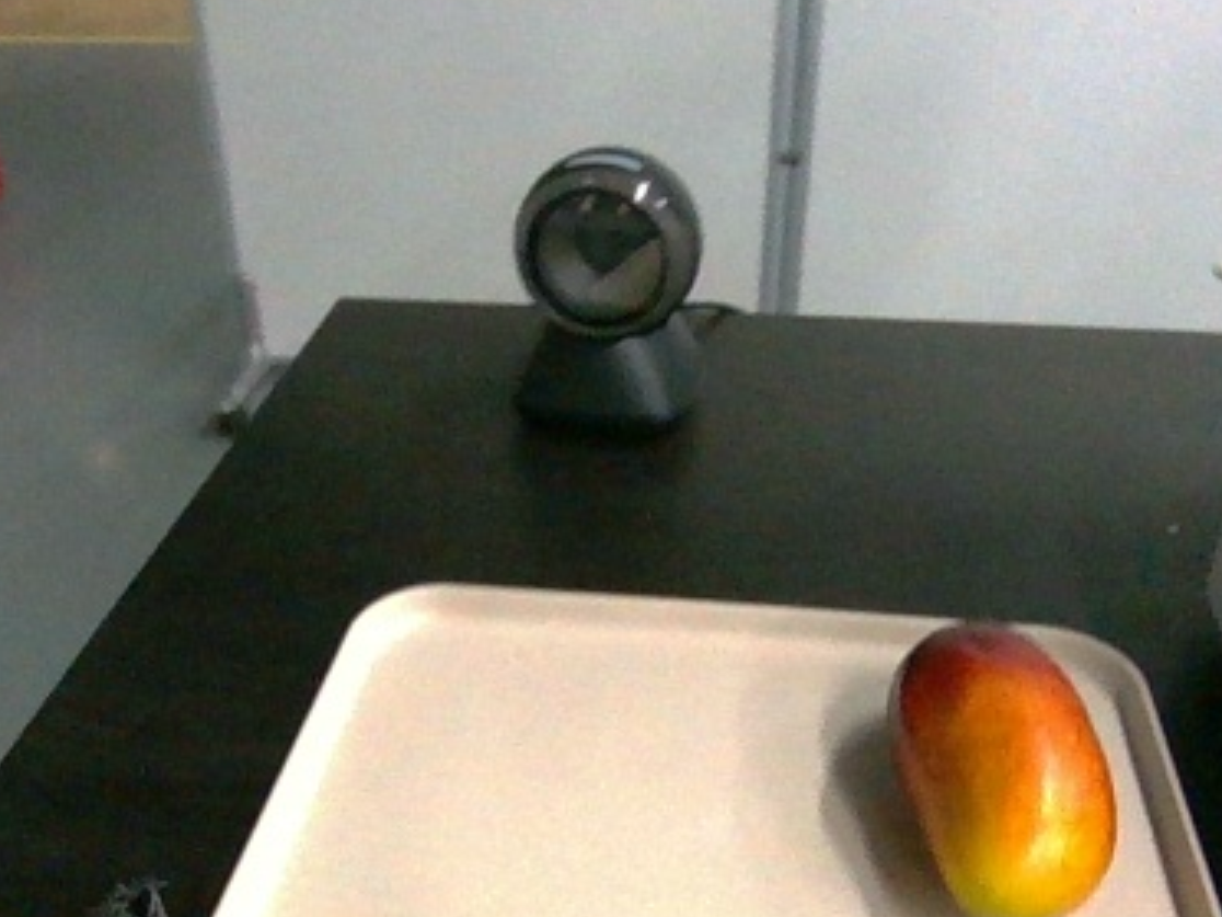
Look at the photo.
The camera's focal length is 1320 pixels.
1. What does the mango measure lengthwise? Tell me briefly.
End to end, the mango spans about 10.1 cm.
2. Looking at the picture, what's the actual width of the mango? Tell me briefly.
The estimated width of the mango is 6.1 cm.
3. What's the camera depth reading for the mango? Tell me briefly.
The z-distance from the camera to the mango is 38.6 cm.
